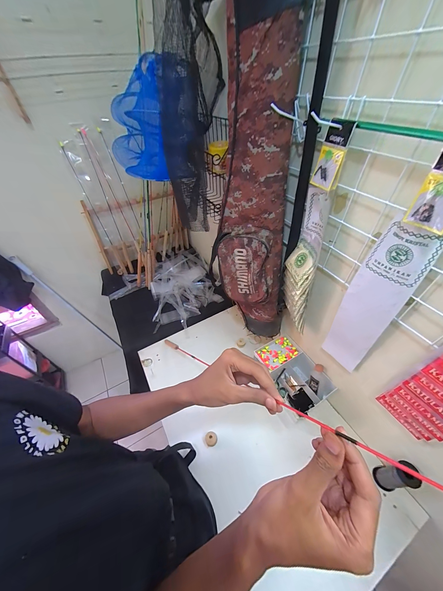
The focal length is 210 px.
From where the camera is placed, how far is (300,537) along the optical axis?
0.174m

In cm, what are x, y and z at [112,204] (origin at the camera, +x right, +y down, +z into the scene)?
(-53.1, -44.2, 104.2)

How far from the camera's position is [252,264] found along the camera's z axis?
1.858 ft

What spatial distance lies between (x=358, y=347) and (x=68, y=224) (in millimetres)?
1256

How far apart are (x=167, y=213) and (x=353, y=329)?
1015mm

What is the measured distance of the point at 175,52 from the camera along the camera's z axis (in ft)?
1.481

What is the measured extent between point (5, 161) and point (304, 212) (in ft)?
3.755

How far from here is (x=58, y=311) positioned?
3.962ft

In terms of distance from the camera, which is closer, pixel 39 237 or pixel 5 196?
pixel 5 196

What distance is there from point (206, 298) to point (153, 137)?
61.8cm

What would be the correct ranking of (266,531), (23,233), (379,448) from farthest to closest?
(23,233), (379,448), (266,531)

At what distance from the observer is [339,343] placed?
1.793 feet

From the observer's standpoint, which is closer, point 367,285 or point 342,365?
point 367,285

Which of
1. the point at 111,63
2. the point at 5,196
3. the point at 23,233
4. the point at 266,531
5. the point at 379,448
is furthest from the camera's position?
the point at 23,233

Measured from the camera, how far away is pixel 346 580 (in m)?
0.451

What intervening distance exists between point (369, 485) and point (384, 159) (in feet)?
1.373

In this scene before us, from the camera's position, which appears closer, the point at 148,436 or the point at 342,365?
the point at 342,365

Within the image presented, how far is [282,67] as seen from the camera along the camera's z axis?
13.51 inches

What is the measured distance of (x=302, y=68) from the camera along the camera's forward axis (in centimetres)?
38.0

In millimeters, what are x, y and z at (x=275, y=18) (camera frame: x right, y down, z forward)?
(80, -410, 317)

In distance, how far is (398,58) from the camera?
27.4 cm

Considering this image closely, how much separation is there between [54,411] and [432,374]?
0.578m

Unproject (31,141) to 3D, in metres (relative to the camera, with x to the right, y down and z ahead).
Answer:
(-0.667, -0.541, 0.751)
